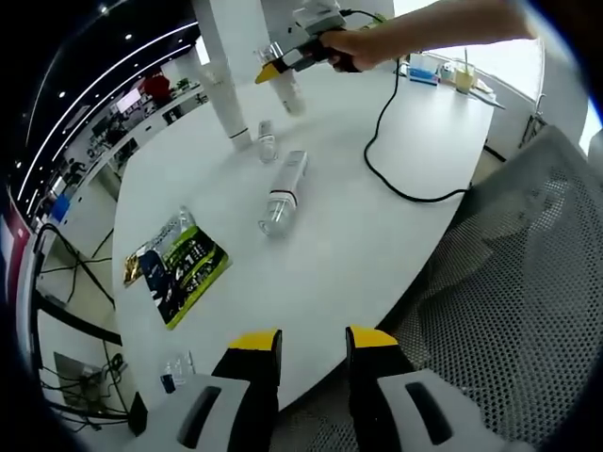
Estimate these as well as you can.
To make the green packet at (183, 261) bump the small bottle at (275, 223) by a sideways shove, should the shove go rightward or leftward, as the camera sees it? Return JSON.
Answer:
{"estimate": "rightward"}
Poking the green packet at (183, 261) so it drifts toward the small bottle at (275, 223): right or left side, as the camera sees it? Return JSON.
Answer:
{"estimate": "left"}
